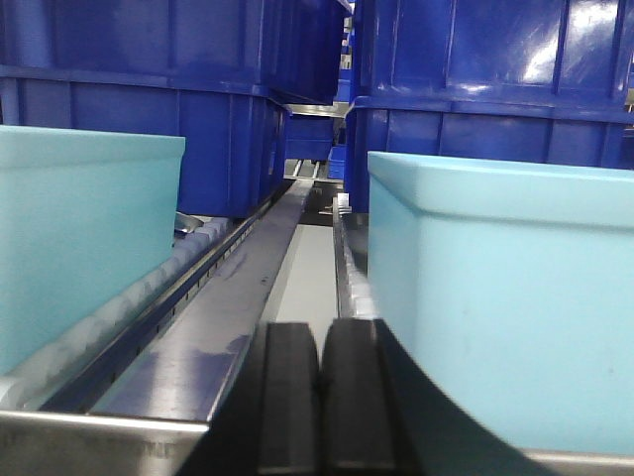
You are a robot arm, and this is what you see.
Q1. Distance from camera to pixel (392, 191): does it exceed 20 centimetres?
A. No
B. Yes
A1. B

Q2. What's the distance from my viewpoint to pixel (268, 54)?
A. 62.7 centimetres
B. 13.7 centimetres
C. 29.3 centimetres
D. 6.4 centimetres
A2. A

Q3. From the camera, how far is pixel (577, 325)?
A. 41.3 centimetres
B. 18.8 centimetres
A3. B

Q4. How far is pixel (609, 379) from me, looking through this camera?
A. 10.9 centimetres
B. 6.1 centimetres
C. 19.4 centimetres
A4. C

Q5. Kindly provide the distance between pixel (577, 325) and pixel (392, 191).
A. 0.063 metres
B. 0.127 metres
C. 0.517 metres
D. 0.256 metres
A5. B

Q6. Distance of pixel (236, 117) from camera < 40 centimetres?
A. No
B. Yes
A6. A

